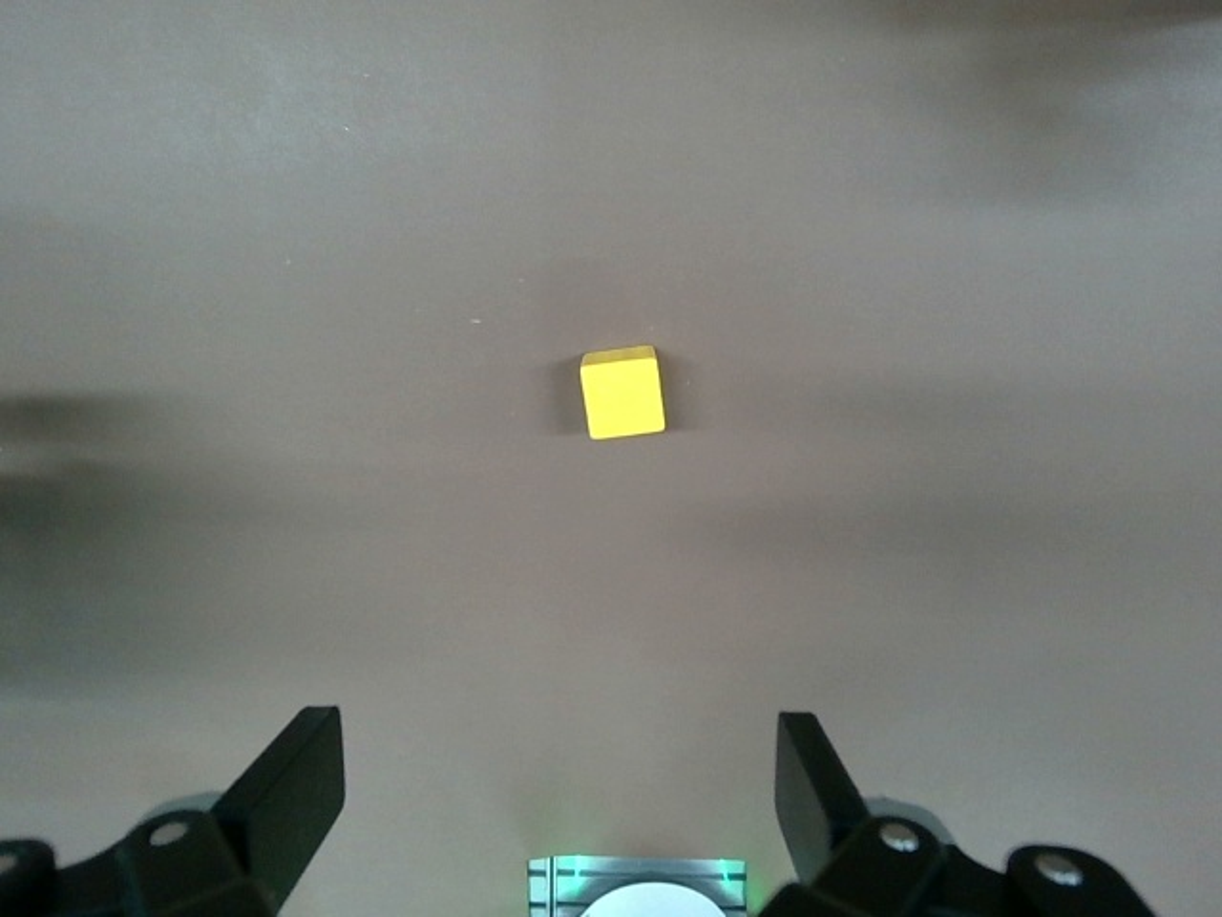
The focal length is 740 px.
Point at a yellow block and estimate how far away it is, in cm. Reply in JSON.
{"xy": [621, 383], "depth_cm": 47.1}
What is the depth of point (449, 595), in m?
0.575
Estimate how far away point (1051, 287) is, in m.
0.497
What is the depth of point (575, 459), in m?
0.540
